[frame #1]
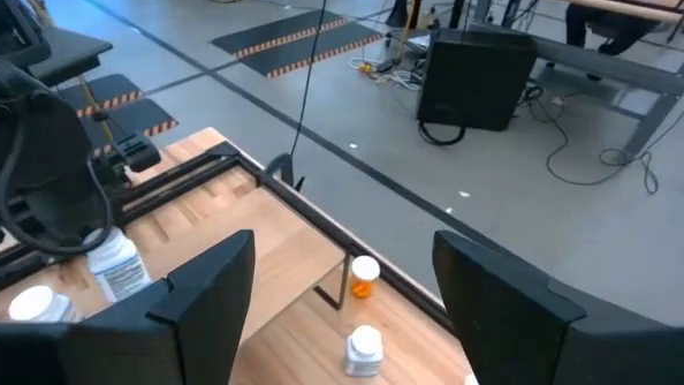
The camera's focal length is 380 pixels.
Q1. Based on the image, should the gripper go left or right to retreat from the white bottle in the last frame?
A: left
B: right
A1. B: right

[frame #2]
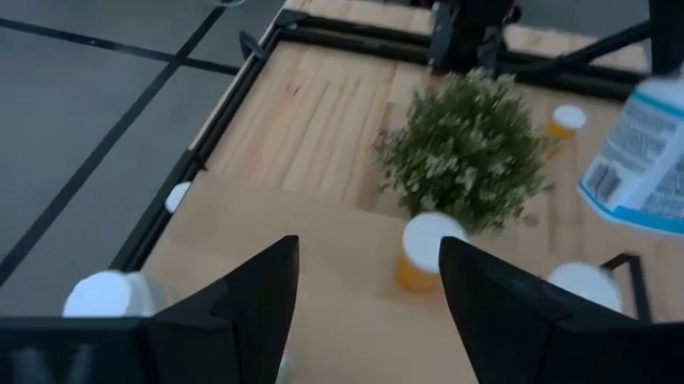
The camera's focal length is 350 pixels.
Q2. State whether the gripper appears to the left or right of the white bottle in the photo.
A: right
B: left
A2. B: left

